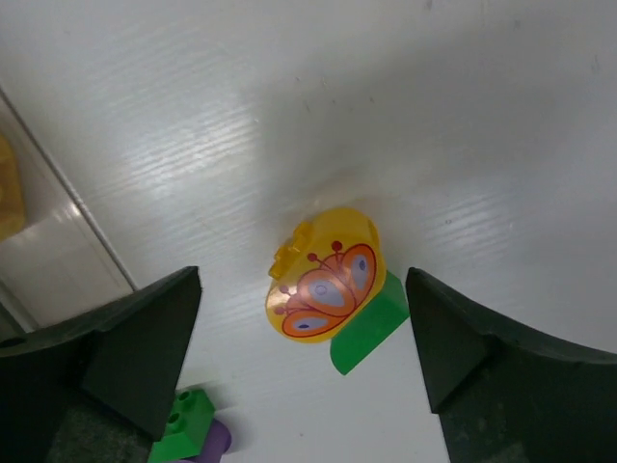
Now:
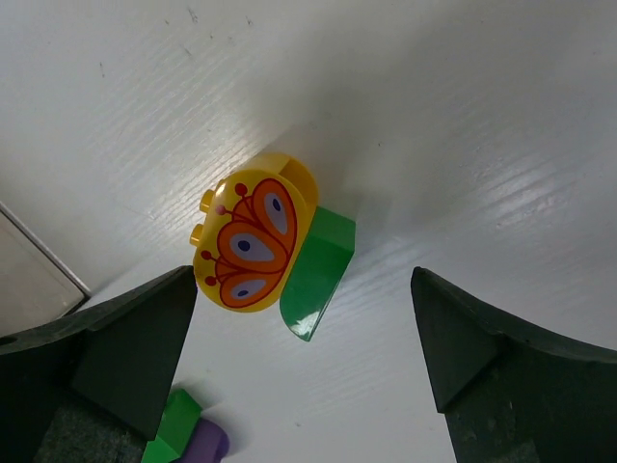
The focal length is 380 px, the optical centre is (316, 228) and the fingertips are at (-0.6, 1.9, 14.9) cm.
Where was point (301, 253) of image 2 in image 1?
[366, 306]
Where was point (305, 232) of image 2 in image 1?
[376, 292]
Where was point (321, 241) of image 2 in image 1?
[386, 301]
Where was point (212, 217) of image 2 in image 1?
[301, 261]
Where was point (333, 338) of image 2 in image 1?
[364, 373]
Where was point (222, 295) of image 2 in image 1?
[284, 324]
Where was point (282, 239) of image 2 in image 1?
[356, 293]
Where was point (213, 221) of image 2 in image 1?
[301, 264]
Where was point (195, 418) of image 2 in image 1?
[210, 417]
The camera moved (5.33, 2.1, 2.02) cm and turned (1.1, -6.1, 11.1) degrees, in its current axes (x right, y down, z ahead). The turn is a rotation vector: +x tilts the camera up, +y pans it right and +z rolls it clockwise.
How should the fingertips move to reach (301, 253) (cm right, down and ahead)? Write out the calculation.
In image 1: (366, 306)
Lens distortion: small
With the camera's turn undone = (366, 306) rotated by (-1.1, 6.1, -11.1) degrees = (423, 300)
Parallax in x = 423 − 301 = 122 px
Pixels from centre = 423 − 316 = 107 px
Depth = (focal length × move right − pixels from centre × move ahead) / parallax = (380 × 5.33 − 107 × 2.02) / 122 = (2025.4 − 216.14) / 122 = 1809.26 / 122 = 14.8 cm
Right of the camera = (x − centre x) × depth / focal length = (301 − 316) × 14.8 / 380 = -0.6 cm
Down from the camera = (y − centre y) × depth / focal length = (253 − 228) × 14.8 / 380 = 1.0 cm
From the fingertips = (right, down, depth) − fingertips = (-0.6, 1.0, 14.8) − (-0.6, 1.9, 14.9) = (0.0, -0.9, -0.1) cm
Is that point where the fingertips would close? maybe
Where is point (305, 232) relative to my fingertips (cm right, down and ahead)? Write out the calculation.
In image 1: (376, 292)
Lens distortion: small
With the camera's turn undone = (376, 292) rotated by (-1.1, 6.1, -11.1) degrees = (431, 284)
Parallax in x = 431 − 305 = 126 px
Pixels from centre = 431 − 316 = 115 px
Depth = (focal length × move right − pixels from centre × move ahead) / parallax = (380 × 5.33 − 115 × 2.02) / 126 = (2025.4 − 232.3) / 126 = 1793.1 / 126 = 14.2 cm
Right of the camera = (x − centre x) × depth / focal length = (305 − 316) × 14.2 / 380 = -0.4 cm
Down from the camera = (y − centre y) × depth / focal length = (232 − 228) × 14.2 / 380 = 0.1 cm
From the fingertips = (right, down, depth) − fingertips = (-0.4, 0.1, 14.2) − (-0.6, 1.9, 14.9) = (0.2, -1.8, -0.7) cm
Is that point where the fingertips would close? maybe
